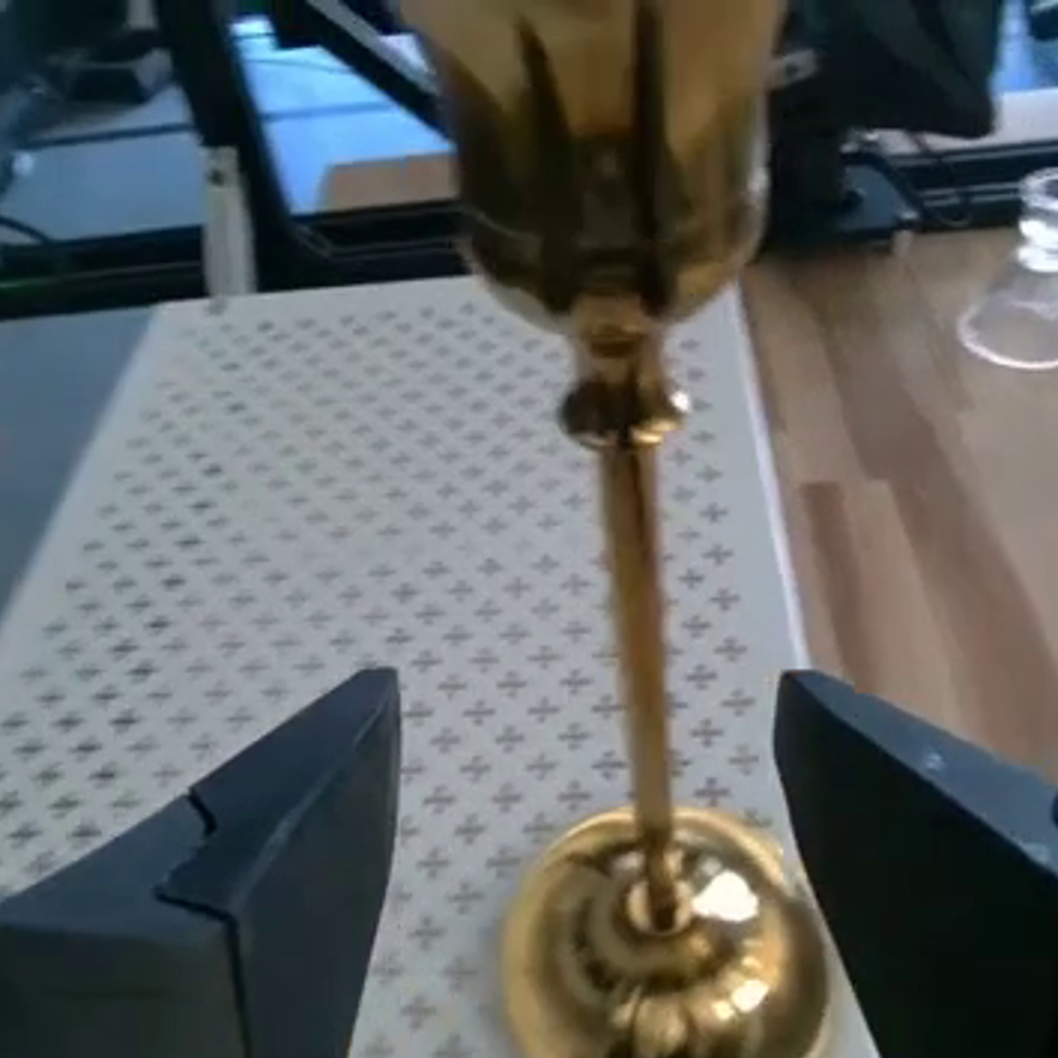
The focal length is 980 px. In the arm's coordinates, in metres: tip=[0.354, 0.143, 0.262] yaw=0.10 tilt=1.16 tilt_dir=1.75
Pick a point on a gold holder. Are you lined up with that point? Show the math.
Gold holder: pixel (644, 599)
Going straight down, the gripper lands at: (670, 1025)
Offset right in the image ~ 0.005 m (as if seen from straight overhead; perspective puts the point's pixel left of the landing spot)
Offset up in the image ~ 0.011 m
Image right, in the arm's axes = (cos(yaw), sin(yaw)) = (cos(0.10), sin(0.10)) = (0.995, 0.100)
Image up, in the arm's axes = (-sin(yaw), cos(yaw)) = (-0.100, 0.995)
Move = offset right * image right + offset up * image up = 0.005 * (0.995, 0.100) + 0.011 * (-0.100, 0.995) = (0.004, 0.011) m
New position = tip + move = (0.354, 0.143) + (0.004, 0.011) = (0.358, 0.154) m
Distance to move = sqrt(0.004**2 + 0.011**2) = 0.012 m
Lined up (within 0.02 m)? 0.012 < 0.02, so yes
